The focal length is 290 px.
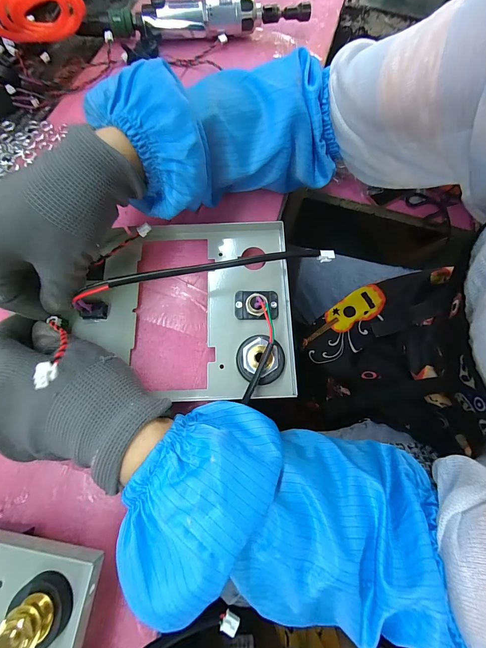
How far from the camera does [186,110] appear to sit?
0.528 ft

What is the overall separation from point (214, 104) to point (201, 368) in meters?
0.207

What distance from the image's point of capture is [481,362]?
0.696 ft

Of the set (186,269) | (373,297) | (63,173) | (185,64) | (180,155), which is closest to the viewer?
(63,173)

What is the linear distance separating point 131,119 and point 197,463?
8.36 inches

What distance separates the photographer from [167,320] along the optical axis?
253mm

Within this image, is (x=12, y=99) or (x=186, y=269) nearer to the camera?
(x=186, y=269)

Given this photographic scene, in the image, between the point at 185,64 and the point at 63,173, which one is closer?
the point at 63,173

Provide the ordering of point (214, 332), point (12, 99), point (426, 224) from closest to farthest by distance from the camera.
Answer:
point (214, 332)
point (12, 99)
point (426, 224)

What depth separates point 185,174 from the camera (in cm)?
18.2

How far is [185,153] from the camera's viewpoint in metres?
0.173

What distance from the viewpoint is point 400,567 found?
187mm

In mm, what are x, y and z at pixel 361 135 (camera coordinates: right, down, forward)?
(103, -167, 230)

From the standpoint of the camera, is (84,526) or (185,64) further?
(185,64)

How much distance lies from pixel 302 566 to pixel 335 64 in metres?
0.365

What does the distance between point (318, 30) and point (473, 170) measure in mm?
345

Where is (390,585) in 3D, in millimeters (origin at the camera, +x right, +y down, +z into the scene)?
(82, 142, 179)

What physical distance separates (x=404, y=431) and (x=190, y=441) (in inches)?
11.84

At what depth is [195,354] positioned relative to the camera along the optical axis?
0.249 m

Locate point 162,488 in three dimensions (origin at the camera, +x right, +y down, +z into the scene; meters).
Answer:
(-0.044, 0.087, 0.169)

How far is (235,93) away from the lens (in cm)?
20.6

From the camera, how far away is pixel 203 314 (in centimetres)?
25.7

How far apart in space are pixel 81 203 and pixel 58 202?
1.2cm
